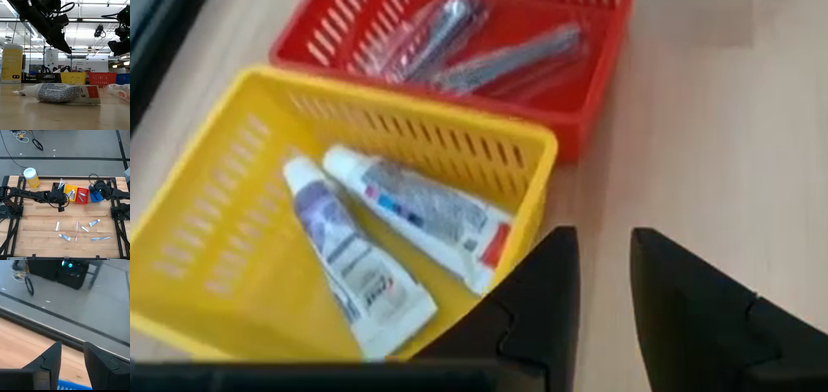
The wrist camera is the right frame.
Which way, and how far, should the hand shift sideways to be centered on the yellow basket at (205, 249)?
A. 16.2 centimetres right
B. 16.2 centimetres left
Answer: B. 16.2 centimetres left
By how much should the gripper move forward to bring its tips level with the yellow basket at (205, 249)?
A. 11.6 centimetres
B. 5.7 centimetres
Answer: A. 11.6 centimetres
